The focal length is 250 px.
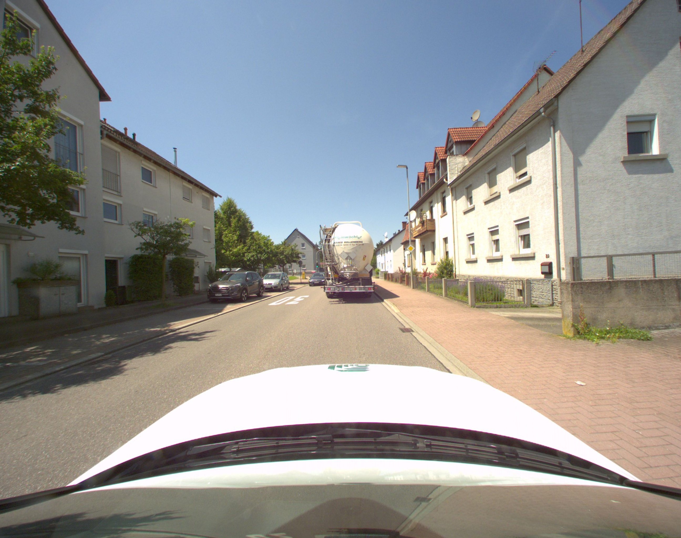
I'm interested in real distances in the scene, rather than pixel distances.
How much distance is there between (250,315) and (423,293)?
8897mm

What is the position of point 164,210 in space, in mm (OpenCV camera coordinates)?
(-11685, -3627, 16436)

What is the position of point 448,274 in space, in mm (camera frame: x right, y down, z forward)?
(7001, 440, 17354)

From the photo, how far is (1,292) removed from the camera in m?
8.31

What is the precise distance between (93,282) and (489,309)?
16.0 m

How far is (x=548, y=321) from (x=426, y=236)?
684 inches

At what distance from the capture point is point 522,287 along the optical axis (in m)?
8.97

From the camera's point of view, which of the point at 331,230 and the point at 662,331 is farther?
the point at 331,230

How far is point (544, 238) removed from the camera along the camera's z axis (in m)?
9.35

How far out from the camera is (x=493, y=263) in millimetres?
12702

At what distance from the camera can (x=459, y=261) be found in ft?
54.6

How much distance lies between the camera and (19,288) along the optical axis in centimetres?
863

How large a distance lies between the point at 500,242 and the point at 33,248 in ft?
61.4

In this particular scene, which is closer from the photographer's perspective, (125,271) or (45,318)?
(45,318)

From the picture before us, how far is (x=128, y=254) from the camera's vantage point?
13.6 m

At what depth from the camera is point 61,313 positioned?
9.21 metres

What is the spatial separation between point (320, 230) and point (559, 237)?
29.7 feet

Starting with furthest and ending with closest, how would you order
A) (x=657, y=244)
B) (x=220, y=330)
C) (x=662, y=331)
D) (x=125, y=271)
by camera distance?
(x=125, y=271) → (x=657, y=244) → (x=220, y=330) → (x=662, y=331)

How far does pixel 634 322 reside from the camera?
191 inches

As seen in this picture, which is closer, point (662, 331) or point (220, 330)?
point (662, 331)

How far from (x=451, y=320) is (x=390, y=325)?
172cm

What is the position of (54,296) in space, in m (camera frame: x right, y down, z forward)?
(-10.26, 1.02, 9.00)

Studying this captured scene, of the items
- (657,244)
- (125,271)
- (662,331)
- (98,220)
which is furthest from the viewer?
(125,271)
